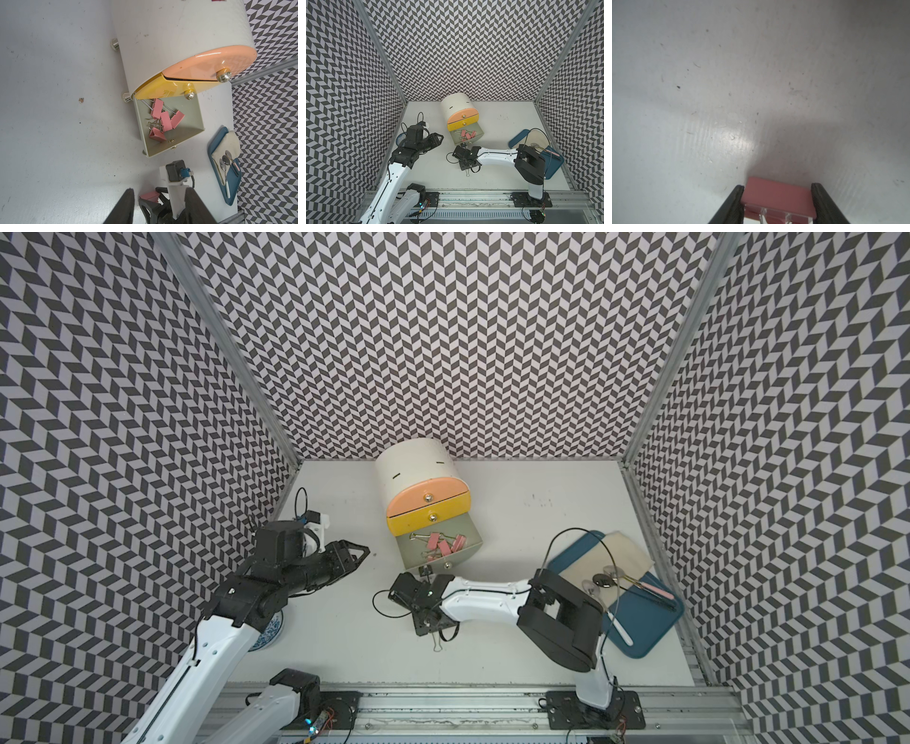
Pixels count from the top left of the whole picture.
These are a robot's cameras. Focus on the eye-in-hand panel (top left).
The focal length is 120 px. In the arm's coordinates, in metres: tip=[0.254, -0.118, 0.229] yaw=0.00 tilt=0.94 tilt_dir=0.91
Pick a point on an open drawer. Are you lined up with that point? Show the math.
Open drawer: pixel (186, 116)
Where the gripper would land if lowered vertically: (153, 191)
Offset right in the picture ≈ 0.252 m
Offset up in the picture ≈ 0.122 m
Picture right, in the arm's axes = (cos(yaw), sin(yaw)) = (cos(0.00), sin(0.00)) = (1.000, 0.000)
Picture up, in the arm's axes = (-sin(yaw), cos(yaw)) = (0.000, 1.000)
Move = offset right × picture right + offset up × picture up = 0.252 × (1.000, 0.000) + 0.122 × (0.000, 1.000) = (0.252, 0.122) m
Goal = tip + move = (0.254, -0.118) + (0.252, 0.122) = (0.506, 0.004) m
Length of the move = √(0.252² + 0.122²) = 0.280 m
Lined up (within 0.02 m)? 0.280 ≥ 0.02, so no
